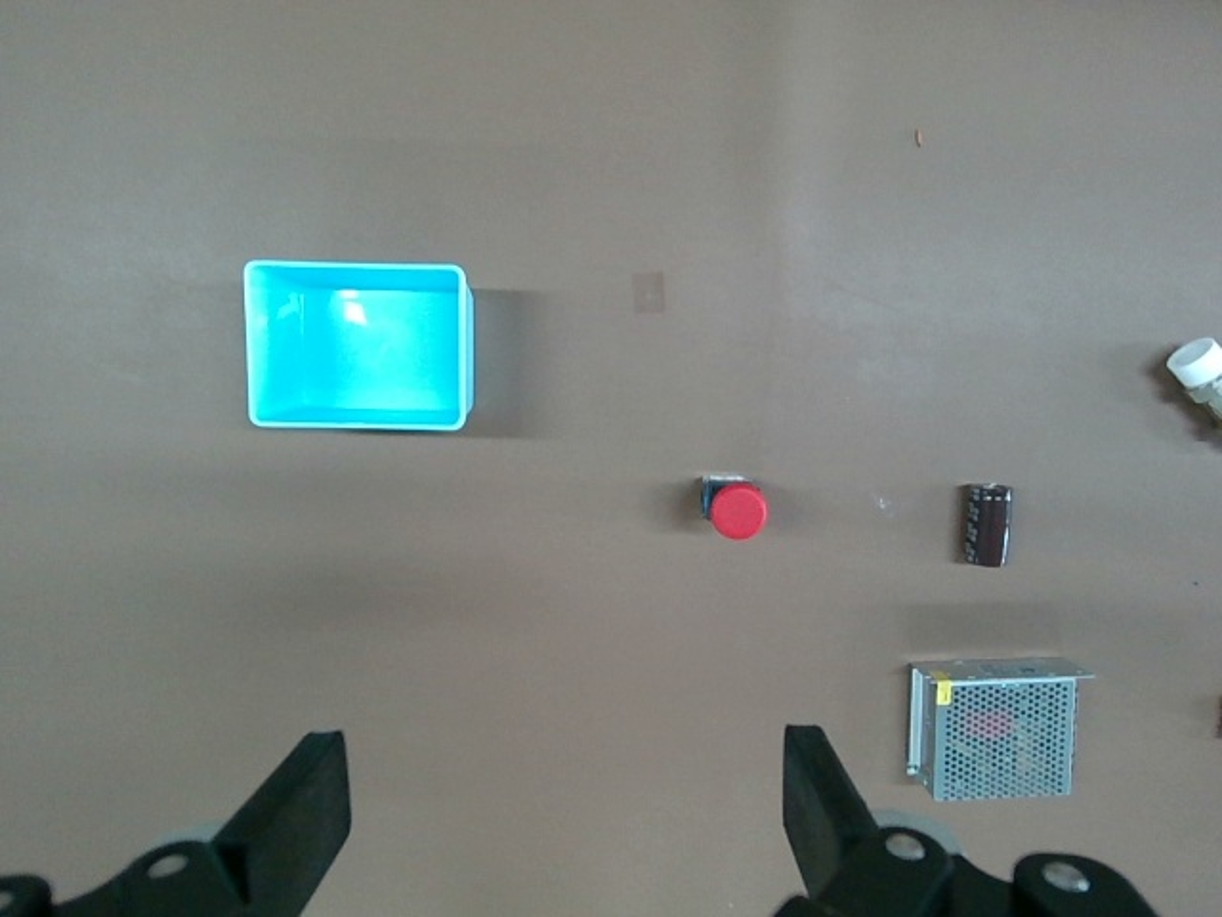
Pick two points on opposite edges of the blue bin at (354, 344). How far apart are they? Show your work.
Physical size ~ 14.9 cm
Edge pixels: (247, 343), (472, 348)
Size in pixels = sqrt((472 - 247)**2 + (348 - 343)**2) = 225 px
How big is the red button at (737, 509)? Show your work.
Physical size ~ 3.8 cm
Edge pixels: (737, 484), (737, 539)
Size in pixels = 539 - 484 = 55 px
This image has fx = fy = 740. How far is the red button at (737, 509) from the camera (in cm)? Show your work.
Distance = focal length * physical size / size in pixels = 740 * 3.8 / 55 = 51.1 cm
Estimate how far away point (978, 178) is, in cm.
54.9
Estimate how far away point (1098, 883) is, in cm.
9.3
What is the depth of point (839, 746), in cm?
60.4
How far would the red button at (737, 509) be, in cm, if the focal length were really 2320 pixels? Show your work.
Distance = focal length * physical size / size in pixels = 2320 * 3.8 / 55 = 160.3 cm
